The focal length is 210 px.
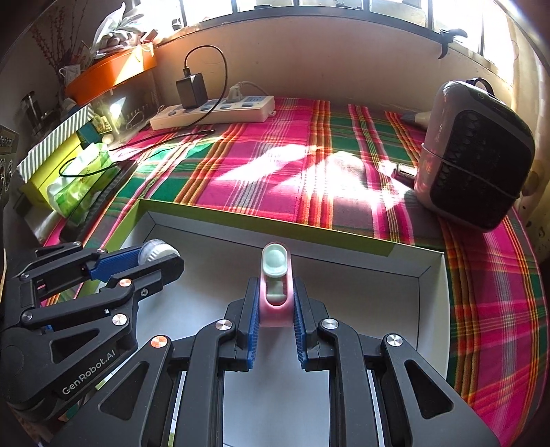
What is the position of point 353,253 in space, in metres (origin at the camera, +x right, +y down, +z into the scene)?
(0.053, 0.015, 0.131)

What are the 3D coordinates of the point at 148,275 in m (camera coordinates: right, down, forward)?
(-0.073, 0.026, 0.106)

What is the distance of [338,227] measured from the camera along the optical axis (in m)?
0.170

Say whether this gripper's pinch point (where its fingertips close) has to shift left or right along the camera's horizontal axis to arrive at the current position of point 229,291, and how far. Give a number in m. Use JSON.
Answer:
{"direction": "left", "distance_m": 0.032}

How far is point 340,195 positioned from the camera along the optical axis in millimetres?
192

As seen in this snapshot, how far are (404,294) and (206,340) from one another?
13.1 cm

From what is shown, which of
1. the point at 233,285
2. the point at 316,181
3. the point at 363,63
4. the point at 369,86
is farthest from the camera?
the point at 369,86

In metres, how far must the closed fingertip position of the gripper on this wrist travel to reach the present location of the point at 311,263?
0.034

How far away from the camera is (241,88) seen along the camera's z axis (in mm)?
333

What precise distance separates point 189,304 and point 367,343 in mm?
118

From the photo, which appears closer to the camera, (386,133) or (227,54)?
(386,133)

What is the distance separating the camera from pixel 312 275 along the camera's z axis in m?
0.143

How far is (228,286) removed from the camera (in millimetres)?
143

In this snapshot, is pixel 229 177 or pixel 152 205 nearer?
pixel 152 205

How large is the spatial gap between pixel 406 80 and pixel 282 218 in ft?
1.352

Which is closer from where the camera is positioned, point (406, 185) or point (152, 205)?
point (152, 205)

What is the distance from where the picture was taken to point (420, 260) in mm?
115

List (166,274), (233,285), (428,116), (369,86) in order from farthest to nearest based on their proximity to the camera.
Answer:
(369,86)
(428,116)
(233,285)
(166,274)

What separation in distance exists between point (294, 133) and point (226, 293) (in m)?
0.237

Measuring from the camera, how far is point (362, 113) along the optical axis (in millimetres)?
327

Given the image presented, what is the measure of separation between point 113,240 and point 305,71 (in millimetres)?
450

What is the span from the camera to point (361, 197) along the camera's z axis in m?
0.189

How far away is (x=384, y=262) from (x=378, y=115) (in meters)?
0.339

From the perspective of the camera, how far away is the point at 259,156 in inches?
9.51

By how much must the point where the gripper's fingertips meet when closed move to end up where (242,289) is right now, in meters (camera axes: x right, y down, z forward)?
(-0.023, 0.004, 0.012)

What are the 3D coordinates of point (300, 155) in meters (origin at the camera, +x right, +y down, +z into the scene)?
(0.032, -0.089, 0.238)

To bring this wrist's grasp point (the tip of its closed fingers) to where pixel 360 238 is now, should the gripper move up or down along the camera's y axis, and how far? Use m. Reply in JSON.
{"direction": "up", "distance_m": 0.032}
